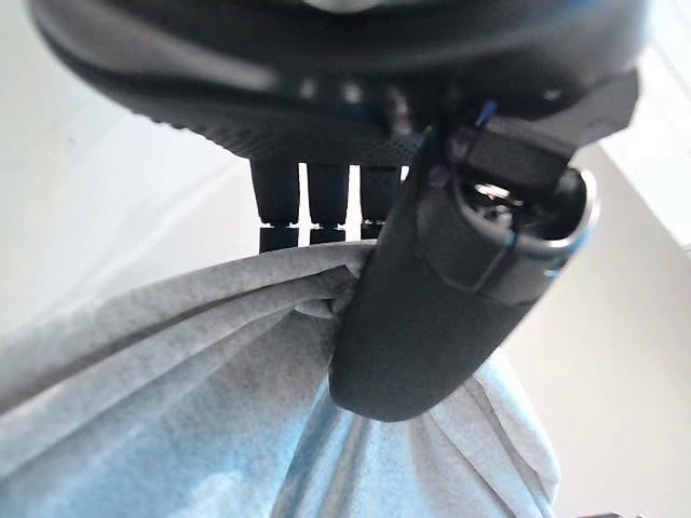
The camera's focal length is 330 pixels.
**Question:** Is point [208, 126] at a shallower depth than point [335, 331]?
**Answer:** yes

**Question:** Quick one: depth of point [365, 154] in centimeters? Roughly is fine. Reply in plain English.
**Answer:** The photo places point [365, 154] at a depth of 8 centimeters.

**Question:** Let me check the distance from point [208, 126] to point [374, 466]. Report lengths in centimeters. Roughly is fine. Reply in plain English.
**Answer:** The distance from point [208, 126] to point [374, 466] is 12 centimeters.

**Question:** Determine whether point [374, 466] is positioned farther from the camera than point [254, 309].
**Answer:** yes

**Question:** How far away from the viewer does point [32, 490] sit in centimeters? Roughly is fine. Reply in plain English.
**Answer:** The camera is separated from point [32, 490] by 7 centimeters.

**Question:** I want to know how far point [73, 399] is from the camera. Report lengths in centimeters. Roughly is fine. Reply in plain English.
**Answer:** Seen from the camera, point [73, 399] lies at a depth of 7 centimeters.

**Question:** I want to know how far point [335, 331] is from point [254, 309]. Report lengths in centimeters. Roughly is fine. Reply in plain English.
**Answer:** The distance separating point [335, 331] and point [254, 309] is roughly 3 centimeters.

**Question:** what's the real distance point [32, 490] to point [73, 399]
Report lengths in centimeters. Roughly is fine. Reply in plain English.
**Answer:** distance from point [32, 490] to point [73, 399] is roughly 2 centimeters

